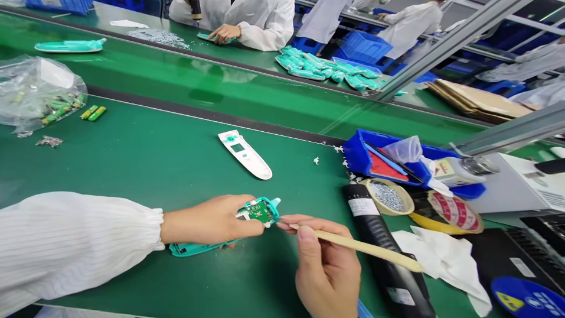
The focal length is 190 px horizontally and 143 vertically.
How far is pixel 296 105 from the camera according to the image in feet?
2.353

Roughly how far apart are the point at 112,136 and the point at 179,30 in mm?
743

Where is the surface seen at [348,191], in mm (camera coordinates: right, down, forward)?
(100, 68, 367)

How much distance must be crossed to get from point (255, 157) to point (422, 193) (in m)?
0.303

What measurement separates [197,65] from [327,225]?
3.530 feet

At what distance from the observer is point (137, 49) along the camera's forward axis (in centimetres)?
44.9

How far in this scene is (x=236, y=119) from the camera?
1.198 feet

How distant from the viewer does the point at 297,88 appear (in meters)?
0.706

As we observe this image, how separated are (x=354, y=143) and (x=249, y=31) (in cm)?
62.5

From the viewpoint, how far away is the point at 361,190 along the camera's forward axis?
35.5 centimetres

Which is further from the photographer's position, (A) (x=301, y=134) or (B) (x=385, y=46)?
(B) (x=385, y=46)

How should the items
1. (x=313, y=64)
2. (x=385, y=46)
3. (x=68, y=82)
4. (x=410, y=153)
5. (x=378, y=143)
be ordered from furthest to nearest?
(x=385, y=46) > (x=313, y=64) > (x=378, y=143) > (x=410, y=153) > (x=68, y=82)

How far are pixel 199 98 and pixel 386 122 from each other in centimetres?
80.3

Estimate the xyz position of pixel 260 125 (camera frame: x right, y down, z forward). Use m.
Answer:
(-0.044, -0.092, 0.385)

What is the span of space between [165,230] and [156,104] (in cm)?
30.5

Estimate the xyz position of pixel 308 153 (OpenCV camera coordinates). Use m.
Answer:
(0.048, -0.018, 0.413)

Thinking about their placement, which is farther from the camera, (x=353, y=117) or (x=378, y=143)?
(x=353, y=117)

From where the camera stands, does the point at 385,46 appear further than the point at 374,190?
Yes

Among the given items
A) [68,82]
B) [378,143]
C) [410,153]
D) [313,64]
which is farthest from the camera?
[313,64]

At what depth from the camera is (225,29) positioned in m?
0.567

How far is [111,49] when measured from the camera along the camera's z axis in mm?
353

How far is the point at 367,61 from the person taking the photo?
8.854 ft

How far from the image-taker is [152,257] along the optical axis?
0.663 ft
